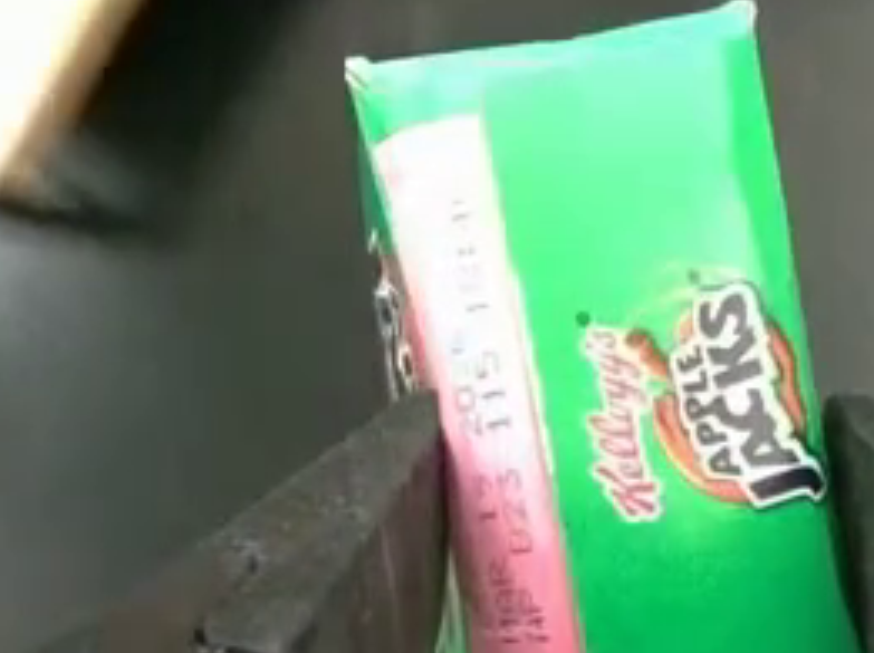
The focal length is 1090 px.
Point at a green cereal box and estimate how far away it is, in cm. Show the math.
Position in the image: (587, 296)
Edges: (451, 445), (811, 382)
Apparent span = √((811 - 451)² + (445 - 382)²) = 365 px
True span ≈ 3.2 cm
Distance from the camera = focal length · true span / apparent span = 1090 · 3.2 / 365 = 9.6 cm
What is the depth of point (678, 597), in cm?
9.2
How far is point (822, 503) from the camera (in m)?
0.10
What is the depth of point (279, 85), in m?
0.29
